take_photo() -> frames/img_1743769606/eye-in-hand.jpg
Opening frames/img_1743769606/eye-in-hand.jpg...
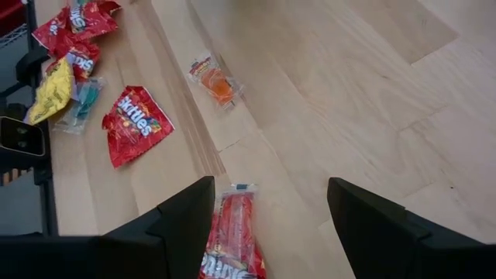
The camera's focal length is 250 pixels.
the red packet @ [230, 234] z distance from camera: 7.6 in
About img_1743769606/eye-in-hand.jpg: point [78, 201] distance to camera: 10.2 in
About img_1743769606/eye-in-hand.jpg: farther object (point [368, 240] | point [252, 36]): Point [252, 36]
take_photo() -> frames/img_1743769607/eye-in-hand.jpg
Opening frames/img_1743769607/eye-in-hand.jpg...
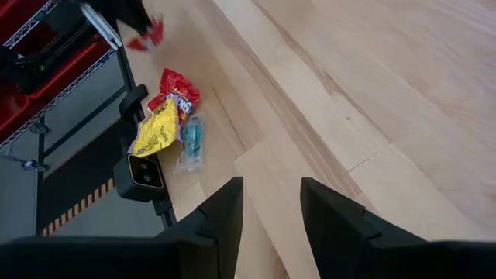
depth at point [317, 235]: 3.4 in
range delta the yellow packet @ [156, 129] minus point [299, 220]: 3.4 in
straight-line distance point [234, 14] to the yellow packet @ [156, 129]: 8.1 in
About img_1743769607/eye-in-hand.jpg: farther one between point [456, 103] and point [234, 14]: Point [234, 14]
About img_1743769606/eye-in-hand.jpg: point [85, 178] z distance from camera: 10.5 in
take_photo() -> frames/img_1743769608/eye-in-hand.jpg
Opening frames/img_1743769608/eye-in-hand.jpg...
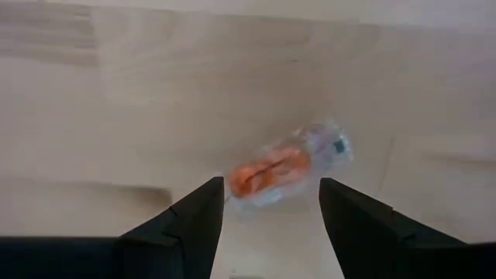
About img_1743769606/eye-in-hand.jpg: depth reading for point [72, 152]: 11.2 in
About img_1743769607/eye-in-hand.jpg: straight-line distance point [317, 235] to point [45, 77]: 27.9 in
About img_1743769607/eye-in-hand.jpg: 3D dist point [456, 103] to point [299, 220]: 6.5 in
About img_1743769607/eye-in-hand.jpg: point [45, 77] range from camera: 22.3 in
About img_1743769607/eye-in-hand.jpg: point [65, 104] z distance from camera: 84.0 in
